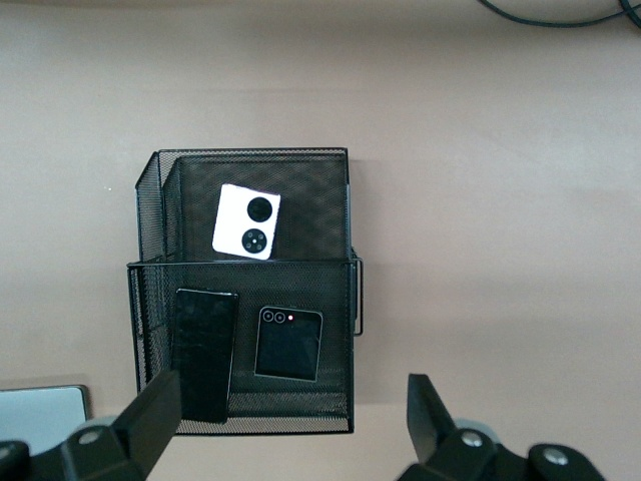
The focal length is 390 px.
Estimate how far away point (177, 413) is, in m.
0.148
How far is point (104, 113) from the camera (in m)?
0.556
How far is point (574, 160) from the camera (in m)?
0.562
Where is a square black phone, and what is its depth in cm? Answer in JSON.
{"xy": [205, 313], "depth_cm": 44.4}
